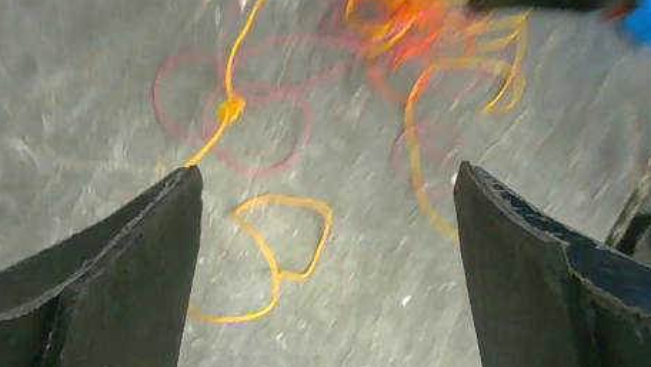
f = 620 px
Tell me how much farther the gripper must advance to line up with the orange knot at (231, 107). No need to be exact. Looking down the gripper's axis, the fingertips are behind the orange knot at (231, 107) by 7 inches.
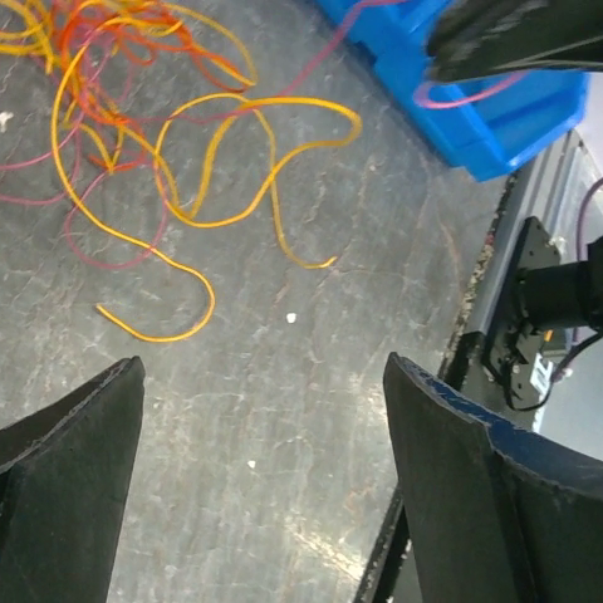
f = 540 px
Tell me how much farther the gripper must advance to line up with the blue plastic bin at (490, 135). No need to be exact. Looking down the gripper's axis, the fingertips are behind the blue plastic bin at (490, 135) by 13 inches.
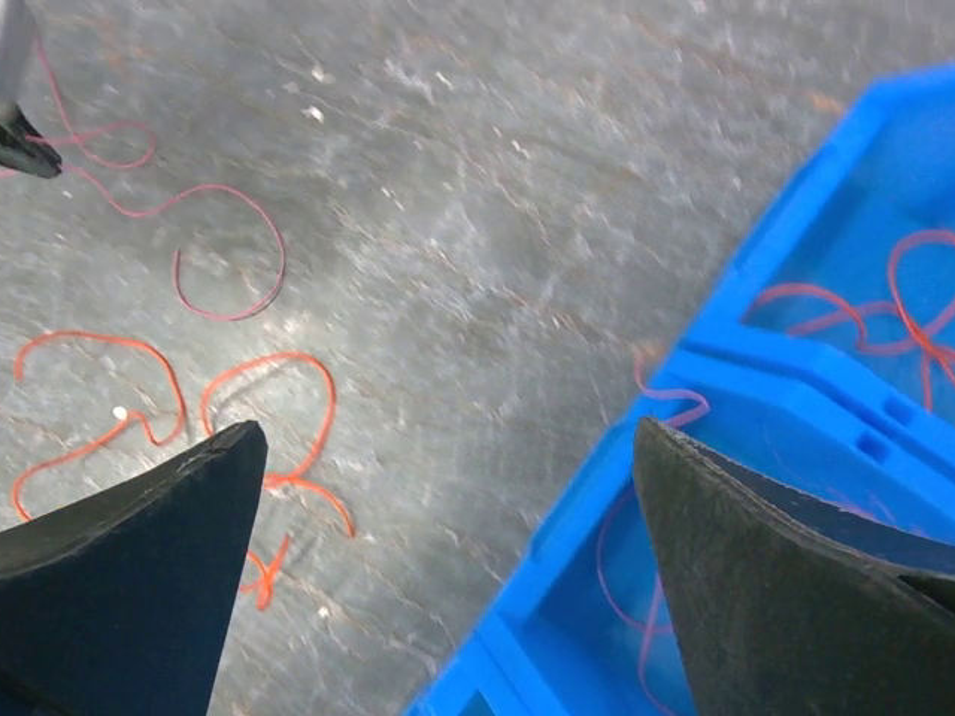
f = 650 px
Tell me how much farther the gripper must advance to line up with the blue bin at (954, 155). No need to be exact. Looking down the gripper's axis, the fingertips are behind the blue bin at (954, 155) by 7 inches.
